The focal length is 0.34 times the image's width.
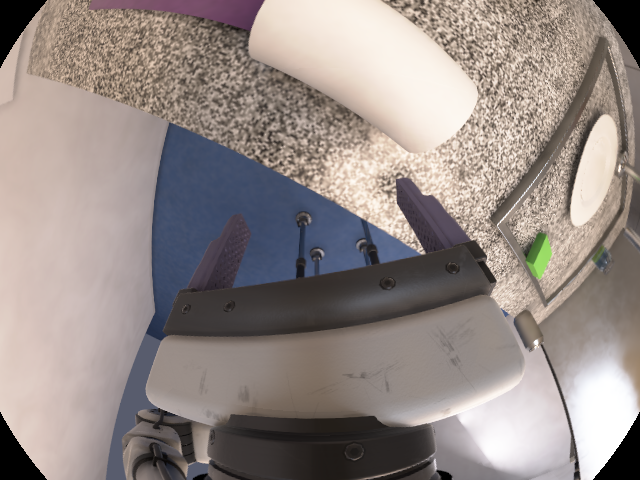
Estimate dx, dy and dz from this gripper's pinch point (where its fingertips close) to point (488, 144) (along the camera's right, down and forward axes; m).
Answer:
(0.185, -0.081, 0.022)

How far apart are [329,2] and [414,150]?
10.8 centimetres

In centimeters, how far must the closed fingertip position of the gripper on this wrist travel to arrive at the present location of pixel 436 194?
14.6

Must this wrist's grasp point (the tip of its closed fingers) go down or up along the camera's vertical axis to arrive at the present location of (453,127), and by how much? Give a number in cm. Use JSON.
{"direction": "up", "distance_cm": 4.4}

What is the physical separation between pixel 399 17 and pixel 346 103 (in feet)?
0.220

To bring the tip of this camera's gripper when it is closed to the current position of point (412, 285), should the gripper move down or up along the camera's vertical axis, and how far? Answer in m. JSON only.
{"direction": "down", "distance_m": 0.036}

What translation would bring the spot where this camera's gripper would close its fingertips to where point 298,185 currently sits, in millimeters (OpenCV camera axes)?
(-116, -275, 1018)

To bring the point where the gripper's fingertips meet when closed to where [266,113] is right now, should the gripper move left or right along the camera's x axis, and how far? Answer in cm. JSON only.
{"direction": "left", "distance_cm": 4.5}

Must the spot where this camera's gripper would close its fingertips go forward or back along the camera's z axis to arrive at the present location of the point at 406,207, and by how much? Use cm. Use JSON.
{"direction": "back", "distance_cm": 2.4}

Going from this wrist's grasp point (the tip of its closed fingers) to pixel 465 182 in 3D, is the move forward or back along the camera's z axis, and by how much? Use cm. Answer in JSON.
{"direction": "forward", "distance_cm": 5.2}

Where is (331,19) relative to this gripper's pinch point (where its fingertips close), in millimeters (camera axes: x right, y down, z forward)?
(7, -84, -83)

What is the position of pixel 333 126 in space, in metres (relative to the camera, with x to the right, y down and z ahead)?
(0.012, -0.099, 0.174)

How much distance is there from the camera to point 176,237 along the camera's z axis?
137.0cm

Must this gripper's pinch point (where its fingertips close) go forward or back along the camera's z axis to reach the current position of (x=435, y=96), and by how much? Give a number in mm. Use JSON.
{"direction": "back", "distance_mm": 60}

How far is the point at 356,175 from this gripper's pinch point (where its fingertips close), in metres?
0.075

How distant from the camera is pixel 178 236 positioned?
136.5 cm

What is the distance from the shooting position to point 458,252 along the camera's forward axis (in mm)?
60

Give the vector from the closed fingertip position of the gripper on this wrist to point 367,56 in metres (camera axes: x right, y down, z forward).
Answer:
(0.025, -0.069, -0.070)

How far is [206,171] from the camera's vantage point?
1.089 meters

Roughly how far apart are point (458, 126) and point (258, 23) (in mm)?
126
